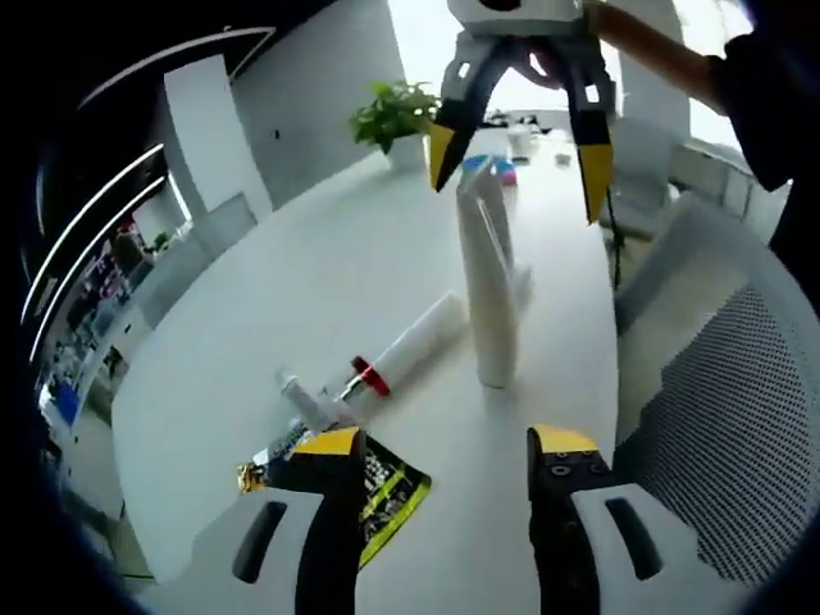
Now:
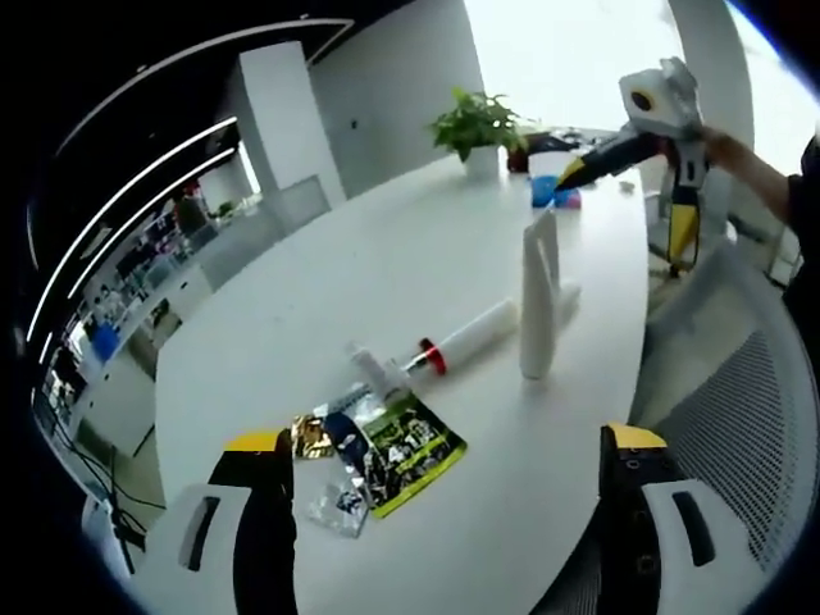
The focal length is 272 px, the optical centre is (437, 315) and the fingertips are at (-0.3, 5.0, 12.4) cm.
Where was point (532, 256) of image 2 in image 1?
[471, 220]
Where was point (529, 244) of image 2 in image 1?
[466, 203]
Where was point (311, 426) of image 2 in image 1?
[256, 476]
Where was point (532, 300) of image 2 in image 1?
[479, 284]
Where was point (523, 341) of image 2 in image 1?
[476, 341]
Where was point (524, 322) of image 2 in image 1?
[474, 315]
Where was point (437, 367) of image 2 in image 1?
[377, 389]
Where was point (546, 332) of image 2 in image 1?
[503, 326]
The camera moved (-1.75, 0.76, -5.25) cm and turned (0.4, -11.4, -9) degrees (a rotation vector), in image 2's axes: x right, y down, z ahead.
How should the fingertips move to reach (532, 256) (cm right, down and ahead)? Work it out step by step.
Match in image 1: (471, 220)
Lens distortion: too large to triangulate
Depth by eye ≈ 15.5 cm
Right of the camera ≈ 5.8 cm
Down from the camera ≈ -3.5 cm
Offset = (right, down, depth) - fingertips = (5.8, -3.5, 15.5) - (-0.3, 5.0, 12.4) = (6.1, -8.5, 3.1) cm
Between the fingers? no
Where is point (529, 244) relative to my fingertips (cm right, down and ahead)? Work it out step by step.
Match in image 1: (466, 203)
Lens distortion: too large to triangulate
Depth by eye ≈ 15.0 cm
Right of the camera ≈ 5.4 cm
Down from the camera ≈ -4.2 cm
Offset = (right, down, depth) - fingertips = (5.4, -4.2, 15.0) - (-0.3, 5.0, 12.4) = (5.7, -9.2, 2.6) cm
Between the fingers? no
